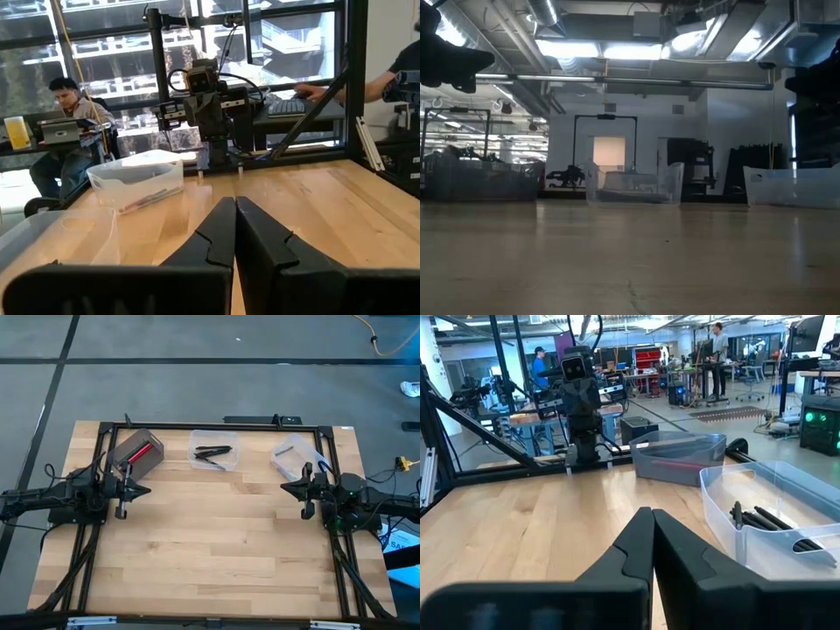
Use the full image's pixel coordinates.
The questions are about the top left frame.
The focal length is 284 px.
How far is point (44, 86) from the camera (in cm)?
314.2
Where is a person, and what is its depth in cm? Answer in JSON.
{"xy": [70, 96], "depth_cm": 242.3}
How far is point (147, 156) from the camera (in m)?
0.746
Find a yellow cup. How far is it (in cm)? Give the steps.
Location: (16, 131)
Edges: (12, 118), (23, 149)
Size in the image = sqrt((23 - 12)^2 + (149 - 118)^2) = 33 px
True size: about 21.9 cm
Distance from the camera = focal length * true size / size in the image = 284 * 21.9 / 33 = 188.5 cm
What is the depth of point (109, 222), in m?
0.456
